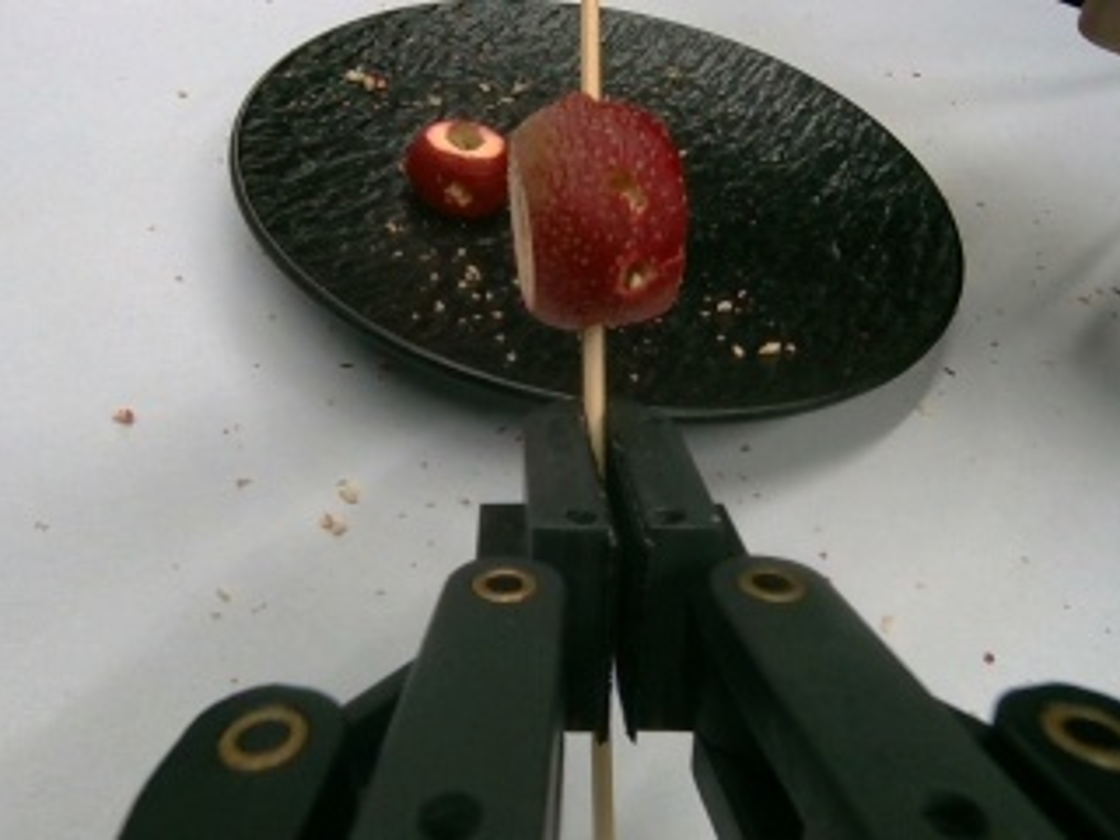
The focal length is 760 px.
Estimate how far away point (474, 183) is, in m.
0.204
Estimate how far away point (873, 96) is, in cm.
32.5
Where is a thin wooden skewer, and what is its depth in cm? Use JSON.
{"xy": [593, 337], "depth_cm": 9.5}
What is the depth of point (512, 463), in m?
0.171
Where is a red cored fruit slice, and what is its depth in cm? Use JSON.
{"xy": [600, 208], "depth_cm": 8.4}
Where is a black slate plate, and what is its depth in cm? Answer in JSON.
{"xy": [820, 292], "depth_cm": 20.4}
